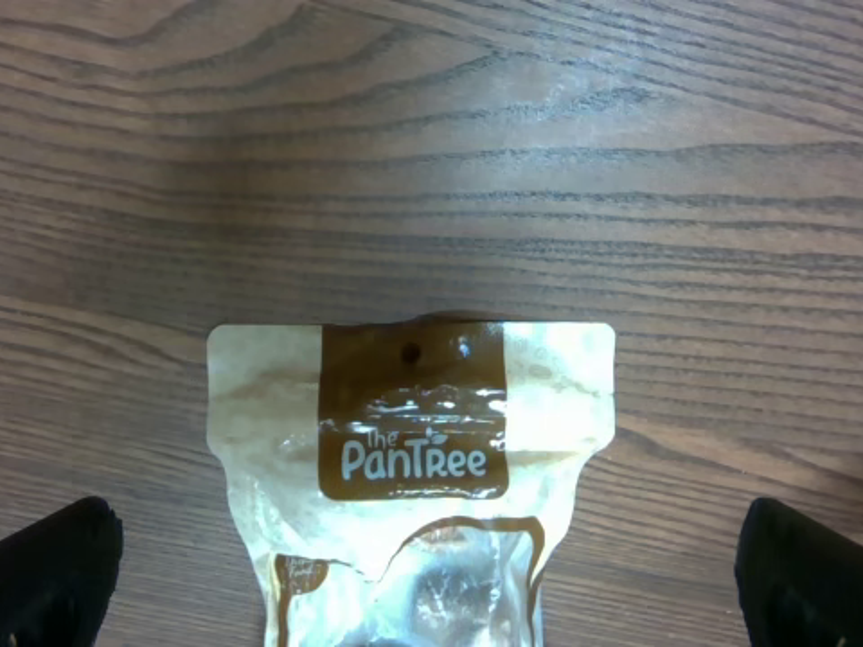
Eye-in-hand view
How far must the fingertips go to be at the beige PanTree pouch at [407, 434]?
12.0 centimeters.
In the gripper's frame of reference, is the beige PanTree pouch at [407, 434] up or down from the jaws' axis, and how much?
5.8 centimeters down.
